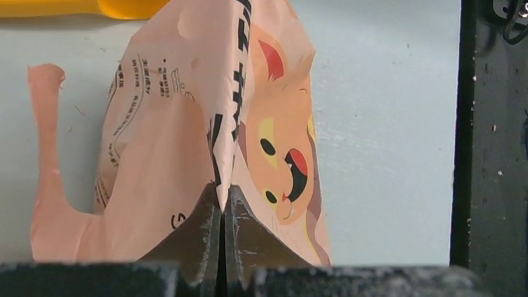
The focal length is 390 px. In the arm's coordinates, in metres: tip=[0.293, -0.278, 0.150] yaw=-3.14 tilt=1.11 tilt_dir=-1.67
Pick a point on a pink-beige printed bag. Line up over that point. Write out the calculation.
Pink-beige printed bag: at (209, 106)
Spot straight below the gripper: (222, 188)
Error right in the picture ≈ -0.009 m
Error up in the picture ≈ 0.026 m
Picture right, in the arm's axes = (cos(yaw), sin(yaw)) = (cos(-3.14), sin(-3.14)) = (-1.000, -0.002)
Picture up, in the arm's axes = (-sin(yaw), cos(yaw)) = (0.002, -1.000)
Move = error right * picture right + error up * picture up = -0.009 * (-1.000, -0.002) + 0.026 * (0.002, -1.000) = (0.009, -0.026) m
Target = tip + move = (0.293, -0.278) + (0.009, -0.026) = (0.302, -0.304) m
Distance to move = sqrt(0.009^2 + (-0.026)^2) = 0.028 m
Lined up to begin with (within 0.02 m)? 0.028 >= 0.02, so no
